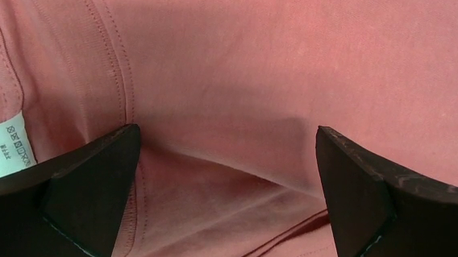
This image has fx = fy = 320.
**Question:** Would moving the gripper 2 in in its pointing direction leave it still before the cloth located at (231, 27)?
**Answer:** No

**Question:** Does the small white label lie on the left-hand or right-hand side of the gripper?
**Answer:** Left

**Question:** Sideways move to line up with the cloth, please.
**Answer:** 0.1 in to the right

